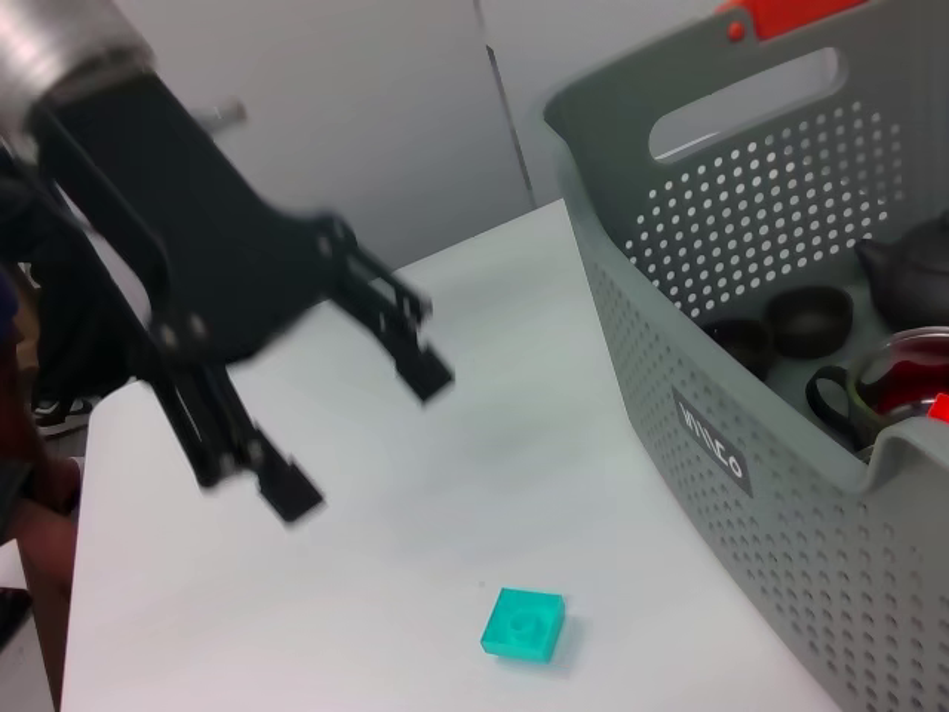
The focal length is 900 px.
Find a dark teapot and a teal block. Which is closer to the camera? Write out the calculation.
Dark teapot: pixel (908, 270), depth ≈ 47.7 cm
Teal block: pixel (525, 622), depth ≈ 41.3 cm
Compare the depths: 41.3 < 47.7
Closer: teal block
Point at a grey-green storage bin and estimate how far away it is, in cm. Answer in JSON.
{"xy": [832, 540], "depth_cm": 27.5}
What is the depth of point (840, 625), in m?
0.301
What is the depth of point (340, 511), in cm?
52.9
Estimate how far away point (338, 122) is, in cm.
77.5
